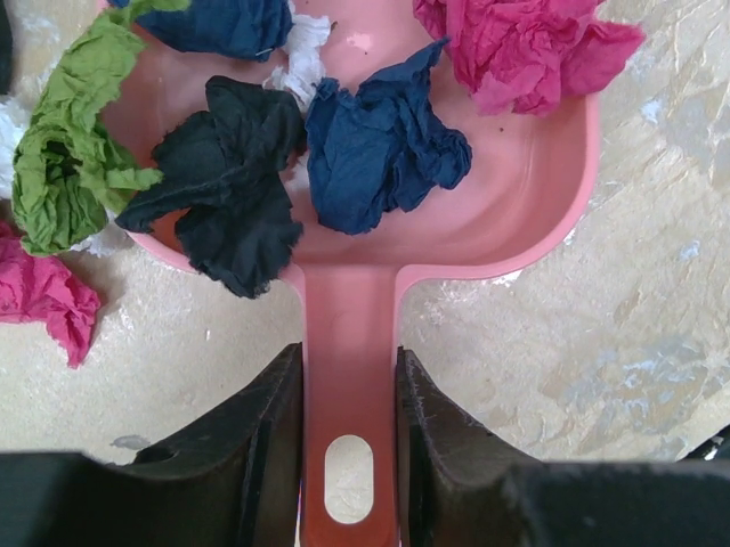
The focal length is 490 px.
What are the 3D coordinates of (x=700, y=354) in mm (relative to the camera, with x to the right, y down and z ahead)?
(130, 32, 185)

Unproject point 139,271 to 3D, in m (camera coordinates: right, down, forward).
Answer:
(-0.077, -0.001, 0.170)

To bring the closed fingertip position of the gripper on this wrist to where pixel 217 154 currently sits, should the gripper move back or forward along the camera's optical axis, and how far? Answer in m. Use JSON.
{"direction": "back", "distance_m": 0.018}

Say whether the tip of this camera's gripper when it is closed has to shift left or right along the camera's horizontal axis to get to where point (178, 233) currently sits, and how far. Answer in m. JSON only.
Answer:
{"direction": "left", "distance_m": 0.044}

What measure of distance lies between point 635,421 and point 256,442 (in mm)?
167

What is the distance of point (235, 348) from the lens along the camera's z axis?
176 millimetres

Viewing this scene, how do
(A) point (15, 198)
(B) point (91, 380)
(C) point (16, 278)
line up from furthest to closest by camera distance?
(B) point (91, 380) > (C) point (16, 278) > (A) point (15, 198)

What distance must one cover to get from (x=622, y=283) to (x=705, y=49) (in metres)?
0.09

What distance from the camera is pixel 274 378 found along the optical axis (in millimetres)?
113

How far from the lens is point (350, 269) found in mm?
137

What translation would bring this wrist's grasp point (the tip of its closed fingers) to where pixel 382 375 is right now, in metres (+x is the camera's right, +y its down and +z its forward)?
(0.009, 0.002, -0.015)

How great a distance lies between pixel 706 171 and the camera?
174 mm

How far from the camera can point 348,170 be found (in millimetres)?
145

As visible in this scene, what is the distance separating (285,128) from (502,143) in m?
0.07

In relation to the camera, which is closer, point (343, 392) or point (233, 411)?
point (233, 411)

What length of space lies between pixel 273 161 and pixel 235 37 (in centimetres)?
3.8

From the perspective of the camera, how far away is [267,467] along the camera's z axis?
0.08m

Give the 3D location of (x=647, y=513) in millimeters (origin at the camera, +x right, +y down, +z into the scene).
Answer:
(18, 16, 31)

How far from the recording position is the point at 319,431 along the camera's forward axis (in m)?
0.13

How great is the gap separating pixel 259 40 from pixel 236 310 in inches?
3.45

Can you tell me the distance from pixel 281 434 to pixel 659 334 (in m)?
0.16

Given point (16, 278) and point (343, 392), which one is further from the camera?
point (16, 278)

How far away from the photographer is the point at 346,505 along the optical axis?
7.37 inches

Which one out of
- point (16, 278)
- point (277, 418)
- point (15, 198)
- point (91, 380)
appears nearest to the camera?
point (277, 418)

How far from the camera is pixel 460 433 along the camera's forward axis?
3.29 inches

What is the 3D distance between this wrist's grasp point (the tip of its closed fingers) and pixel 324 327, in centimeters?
1.9

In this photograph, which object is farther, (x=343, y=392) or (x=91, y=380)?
(x=91, y=380)
